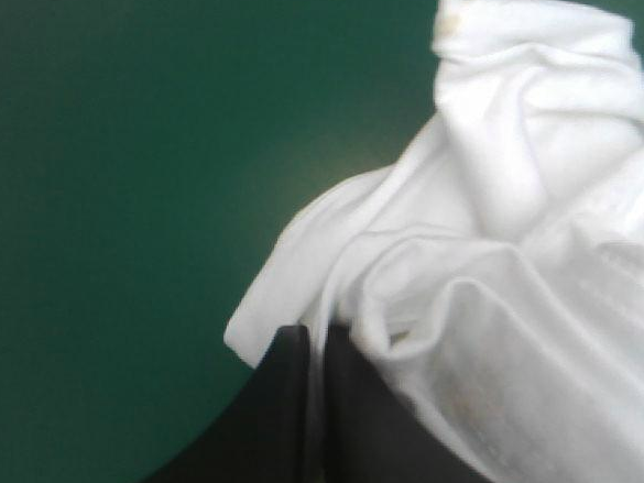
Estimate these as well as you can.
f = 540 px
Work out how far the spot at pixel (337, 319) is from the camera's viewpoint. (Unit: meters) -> 0.123 meters
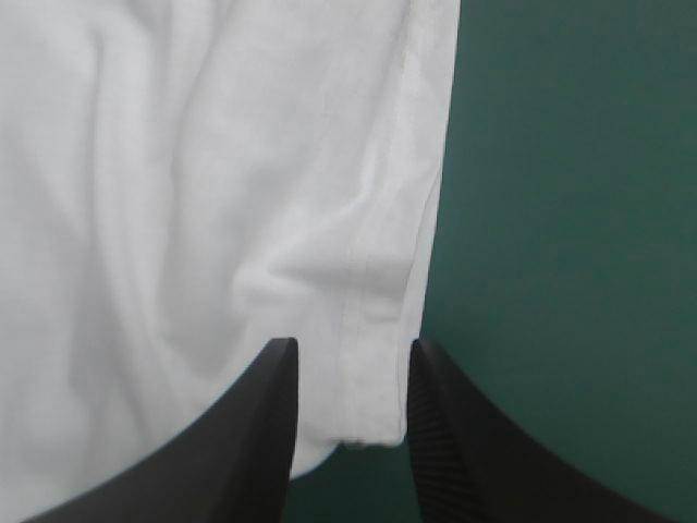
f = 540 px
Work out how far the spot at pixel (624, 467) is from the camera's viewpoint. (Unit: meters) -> 0.200 meters
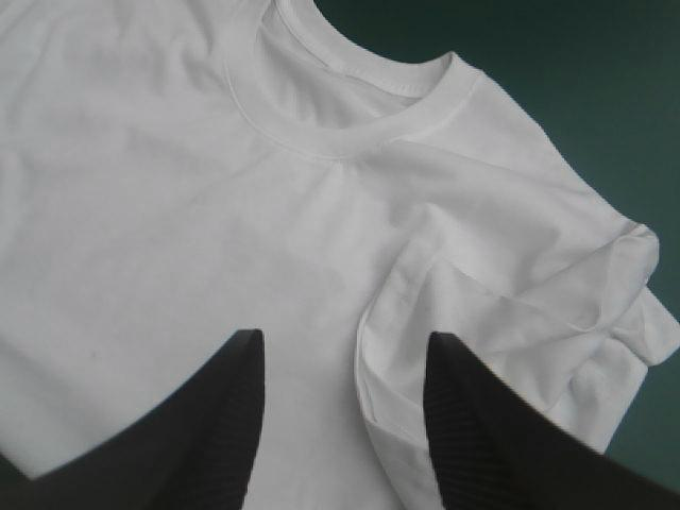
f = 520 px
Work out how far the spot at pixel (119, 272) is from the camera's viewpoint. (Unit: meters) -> 0.319 meters
